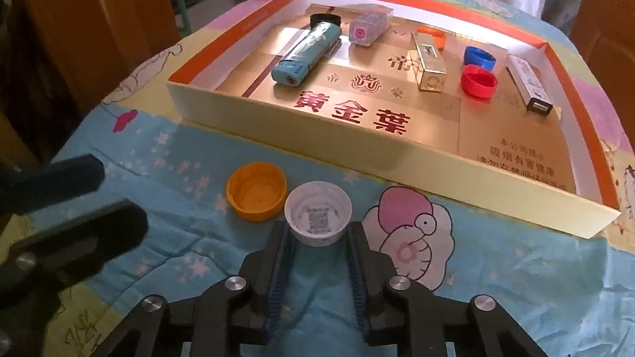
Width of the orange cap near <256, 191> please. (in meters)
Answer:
My estimate is 0.031 m.
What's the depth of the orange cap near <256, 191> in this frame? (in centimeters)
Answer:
13.7 cm.
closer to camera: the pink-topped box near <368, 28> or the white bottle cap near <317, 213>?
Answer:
The white bottle cap, by the look of it.
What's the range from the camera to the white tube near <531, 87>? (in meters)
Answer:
Its depth is about 0.182 m.
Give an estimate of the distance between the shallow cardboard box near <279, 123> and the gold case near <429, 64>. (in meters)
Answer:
roughly 0.115 m
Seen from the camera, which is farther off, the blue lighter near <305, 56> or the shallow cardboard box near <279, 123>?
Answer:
The blue lighter sits farther back.
